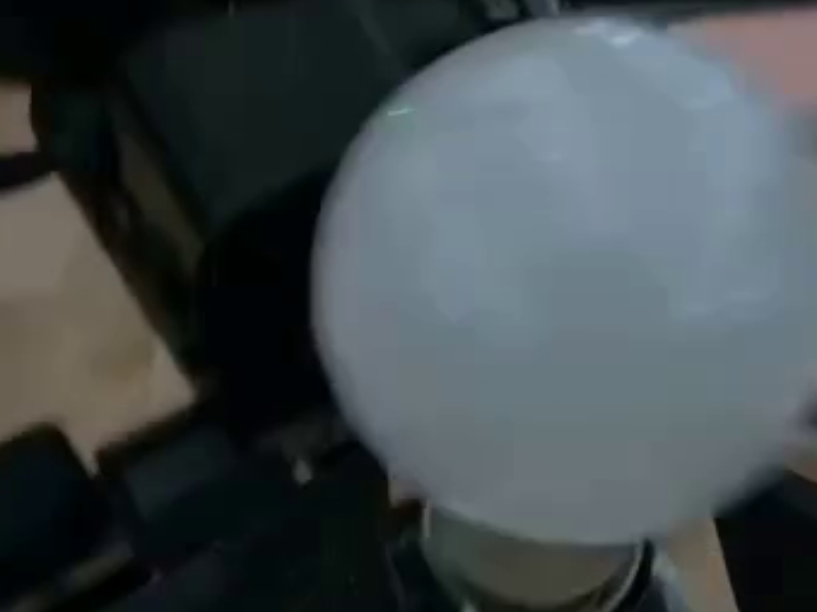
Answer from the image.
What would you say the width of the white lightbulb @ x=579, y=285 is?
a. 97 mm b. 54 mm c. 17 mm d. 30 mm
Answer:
b.
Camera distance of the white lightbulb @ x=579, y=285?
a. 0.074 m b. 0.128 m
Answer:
a.
